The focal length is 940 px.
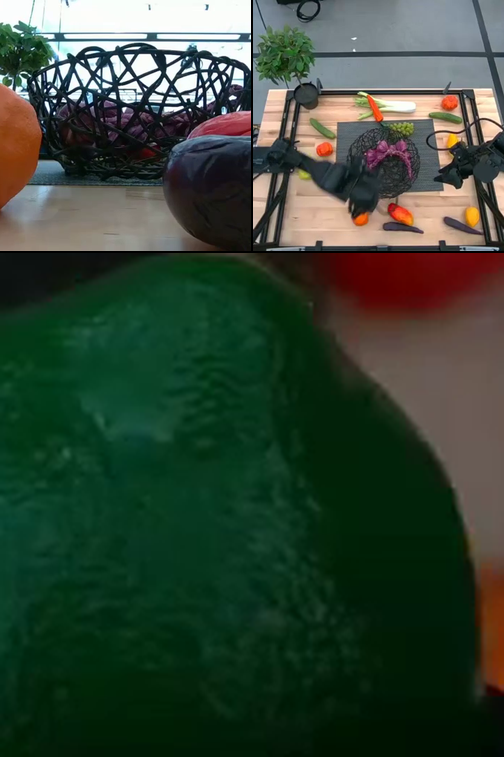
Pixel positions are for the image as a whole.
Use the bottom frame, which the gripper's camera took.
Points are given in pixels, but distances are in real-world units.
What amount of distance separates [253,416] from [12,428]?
1.6cm

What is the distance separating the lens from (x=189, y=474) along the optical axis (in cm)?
6.2

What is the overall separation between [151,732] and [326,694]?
12 mm

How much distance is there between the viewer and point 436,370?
0.343 meters

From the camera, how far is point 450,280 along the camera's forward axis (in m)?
0.302

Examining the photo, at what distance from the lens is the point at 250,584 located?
0.063m

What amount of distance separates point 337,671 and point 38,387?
2.8 cm

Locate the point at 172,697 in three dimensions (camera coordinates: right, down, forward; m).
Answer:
(-0.005, 0.013, 0.062)

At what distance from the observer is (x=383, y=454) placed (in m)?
0.067

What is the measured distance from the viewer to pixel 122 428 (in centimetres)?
6.2

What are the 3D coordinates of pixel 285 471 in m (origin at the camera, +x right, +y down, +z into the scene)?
(0.002, -0.002, 0.063)

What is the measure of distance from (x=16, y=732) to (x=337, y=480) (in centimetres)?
2.7

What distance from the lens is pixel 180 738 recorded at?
0.206 feet

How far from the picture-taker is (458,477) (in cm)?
34.3
